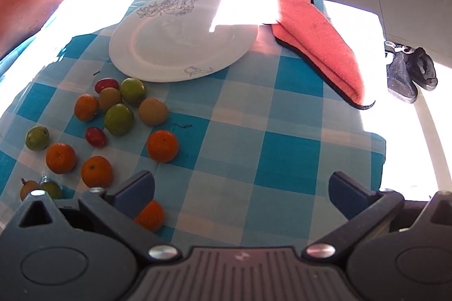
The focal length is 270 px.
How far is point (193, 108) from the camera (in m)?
0.29
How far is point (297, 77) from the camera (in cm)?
31.5
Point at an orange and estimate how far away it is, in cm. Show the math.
Pixel: (162, 142)
Edges: (162, 130), (162, 162)
Span in pixels = 162 - 130 = 32 px
True span ~ 3.0 cm
Depth = focal length * true span / span in pixels = 270 * 3.0 / 32 = 25.3 cm
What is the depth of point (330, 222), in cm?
21.8
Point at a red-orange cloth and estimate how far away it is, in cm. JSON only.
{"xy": [302, 27], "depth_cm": 31.4}
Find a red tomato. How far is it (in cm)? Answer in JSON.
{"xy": [104, 83], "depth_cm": 28.9}
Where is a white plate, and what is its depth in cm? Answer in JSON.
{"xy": [168, 40], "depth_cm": 35.3}
